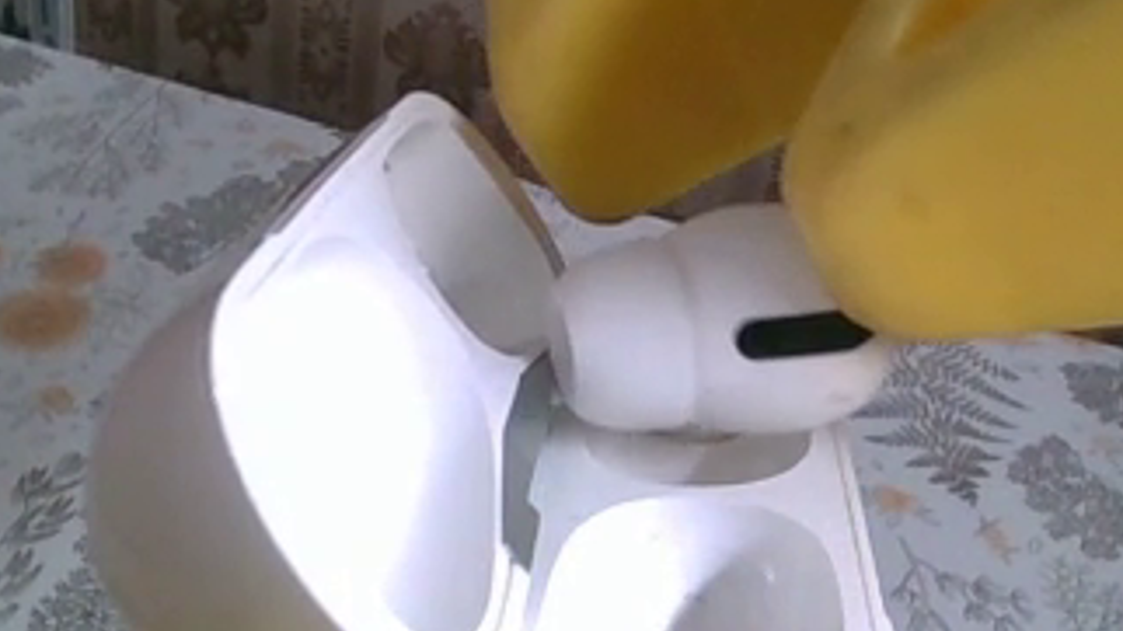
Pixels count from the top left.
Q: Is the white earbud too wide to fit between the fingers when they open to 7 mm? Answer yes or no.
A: Yes
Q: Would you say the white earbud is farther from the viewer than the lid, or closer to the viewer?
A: Farther
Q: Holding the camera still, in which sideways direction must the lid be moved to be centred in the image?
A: Right
